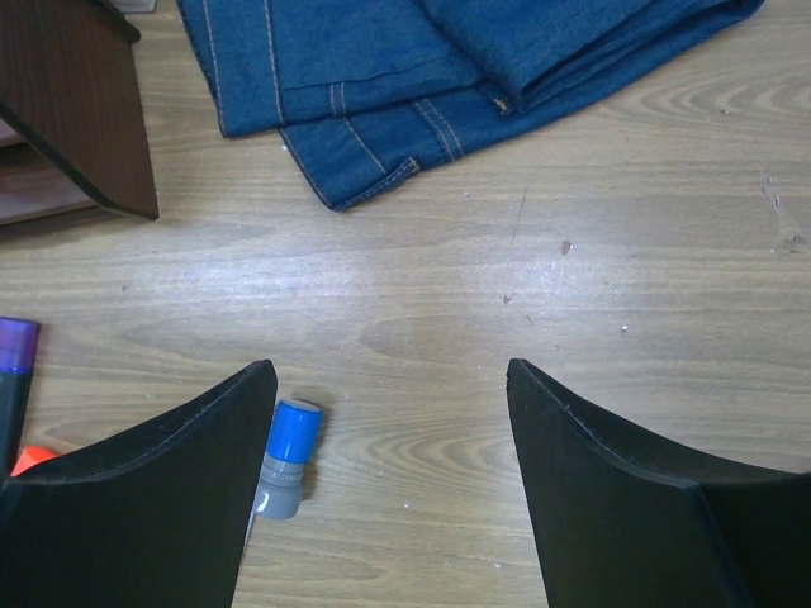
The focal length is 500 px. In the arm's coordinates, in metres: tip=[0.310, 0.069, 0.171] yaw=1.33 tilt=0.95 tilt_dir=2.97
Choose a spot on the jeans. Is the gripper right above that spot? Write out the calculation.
Jeans: pixel (378, 91)
Where the gripper would land: (426, 356)
Offset right in the picture ≈ -0.025 m
Offset up in the picture ≈ 0.159 m
Picture right, in the arm's axes = (cos(yaw), sin(yaw)) = (cos(1.33), sin(1.33)) = (0.238, 0.971)
Picture up, in the arm's axes = (-sin(yaw), cos(yaw)) = (-0.971, 0.238)
Move = offset right × picture right + offset up × picture up = -0.025 × (0.238, 0.971) + 0.159 × (-0.971, 0.238) = (-0.160, 0.014) m
Goal = tip + move = (0.310, 0.069) + (-0.160, 0.014) = (0.150, 0.083) m
Length of the move = √((-0.160)² + 0.014²) = 0.161 m
Lined up (within 0.02 m)? 0.161 ≥ 0.02, so no
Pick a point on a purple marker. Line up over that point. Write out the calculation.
Purple marker: pixel (18, 335)
Where the gripper would land: (426, 356)
Offset right in the picture ≈ -0.262 m
Offset up in the picture ≈ 0.017 m
Picture right, in the arm's axes = (cos(yaw), sin(yaw)) = (cos(1.33), sin(1.33)) = (0.238, 0.971)
Picture up, in the arm's axes = (-sin(yaw), cos(yaw)) = (-0.971, 0.238)
Move = offset right × picture right + offset up × picture up = -0.262 × (0.238, 0.971) + 0.017 × (-0.971, 0.238) = (-0.079, -0.250) m
Goal = tip + move = (0.310, 0.069) + (-0.079, -0.250) = (0.231, -0.181) m
Length of the move = √((-0.079)² + (-0.250)²) = 0.262 m
Lined up before moving (within 0.02 m)? 0.262 ≥ 0.02, so no
